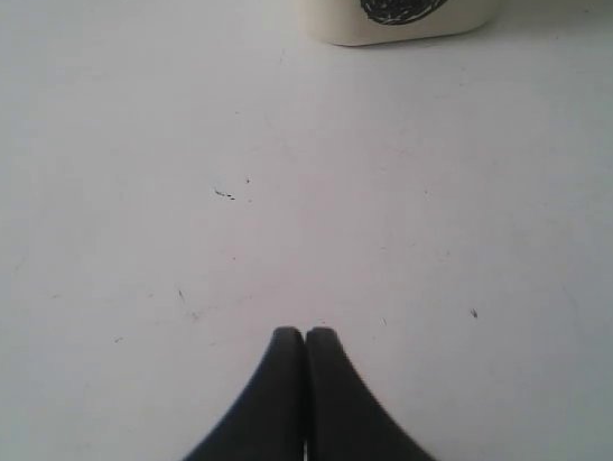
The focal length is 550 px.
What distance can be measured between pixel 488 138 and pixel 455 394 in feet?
0.582

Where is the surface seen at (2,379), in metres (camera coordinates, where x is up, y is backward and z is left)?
(-0.065, -0.240, 0.132)

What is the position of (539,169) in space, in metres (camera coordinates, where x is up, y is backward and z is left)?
(0.035, -0.323, -0.134)

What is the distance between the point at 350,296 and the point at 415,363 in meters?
0.044

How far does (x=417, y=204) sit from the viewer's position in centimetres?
30.6

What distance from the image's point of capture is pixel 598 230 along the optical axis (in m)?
0.289

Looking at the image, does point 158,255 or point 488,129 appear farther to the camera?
point 488,129

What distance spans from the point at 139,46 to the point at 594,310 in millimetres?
370

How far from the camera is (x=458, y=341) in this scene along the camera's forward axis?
24.5 centimetres

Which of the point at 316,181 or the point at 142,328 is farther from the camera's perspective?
the point at 316,181

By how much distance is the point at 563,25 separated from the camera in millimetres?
433

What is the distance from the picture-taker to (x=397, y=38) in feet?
1.339

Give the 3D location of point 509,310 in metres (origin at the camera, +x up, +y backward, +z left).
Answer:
(-0.036, -0.256, -0.093)

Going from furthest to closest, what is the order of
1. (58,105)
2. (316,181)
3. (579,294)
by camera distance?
(58,105) → (316,181) → (579,294)

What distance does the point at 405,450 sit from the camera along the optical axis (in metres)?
0.075

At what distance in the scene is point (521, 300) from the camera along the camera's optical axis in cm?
26.0

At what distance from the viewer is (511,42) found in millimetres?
421

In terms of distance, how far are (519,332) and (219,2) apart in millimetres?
385

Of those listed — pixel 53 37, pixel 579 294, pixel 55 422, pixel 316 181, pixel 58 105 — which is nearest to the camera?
pixel 55 422

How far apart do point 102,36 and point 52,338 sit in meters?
0.294

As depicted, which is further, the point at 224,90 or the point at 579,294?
the point at 224,90

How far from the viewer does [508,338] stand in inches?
9.69

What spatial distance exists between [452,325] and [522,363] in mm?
32
